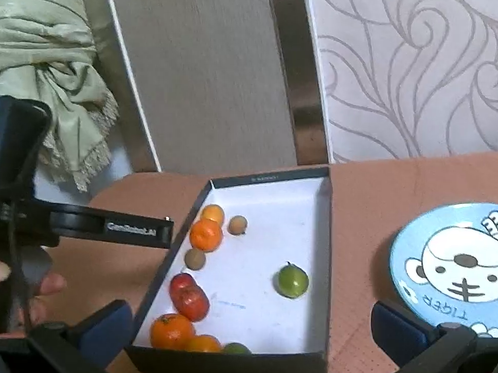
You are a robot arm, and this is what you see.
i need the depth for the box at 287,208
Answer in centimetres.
50.9
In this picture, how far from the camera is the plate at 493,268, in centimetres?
33.1
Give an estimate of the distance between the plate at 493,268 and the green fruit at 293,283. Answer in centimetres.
20.9
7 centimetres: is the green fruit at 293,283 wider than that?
nope
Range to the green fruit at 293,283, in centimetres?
35.7
